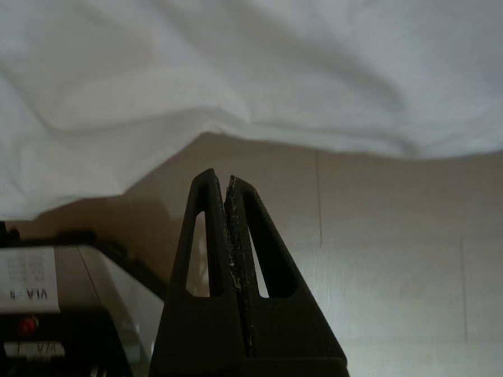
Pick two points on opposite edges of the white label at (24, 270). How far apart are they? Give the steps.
Actual size ≈ 10.0 cm
Endpoints: (24, 247), (26, 312)
Size in pixels = √((26 − 24)² + (312 − 247)²) = 65 px
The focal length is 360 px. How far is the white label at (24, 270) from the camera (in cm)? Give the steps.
Depth = focal length × actual size ÷ size in pixels = 360 × 10.0 ÷ 65 = 55.4 cm
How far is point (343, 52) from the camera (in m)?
0.216
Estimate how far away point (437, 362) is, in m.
0.710
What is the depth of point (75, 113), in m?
0.267
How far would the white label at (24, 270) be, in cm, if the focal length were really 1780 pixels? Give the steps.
Depth = focal length × actual size ÷ size in pixels = 1780 × 10.0 ÷ 65 = 273.8 cm
